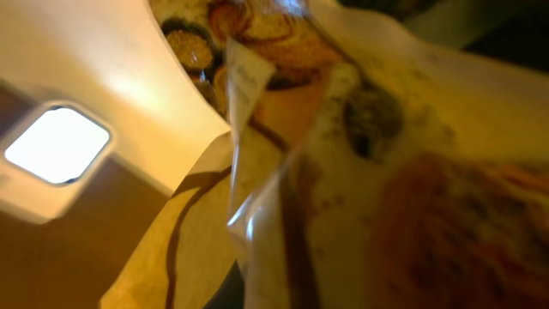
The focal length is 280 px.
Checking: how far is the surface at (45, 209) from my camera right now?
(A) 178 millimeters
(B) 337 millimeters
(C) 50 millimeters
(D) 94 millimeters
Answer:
B
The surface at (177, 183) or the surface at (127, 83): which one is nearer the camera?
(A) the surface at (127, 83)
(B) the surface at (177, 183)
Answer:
A
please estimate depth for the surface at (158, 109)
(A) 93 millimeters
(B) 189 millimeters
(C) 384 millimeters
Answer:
C
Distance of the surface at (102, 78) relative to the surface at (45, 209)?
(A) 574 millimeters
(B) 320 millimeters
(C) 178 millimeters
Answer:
C
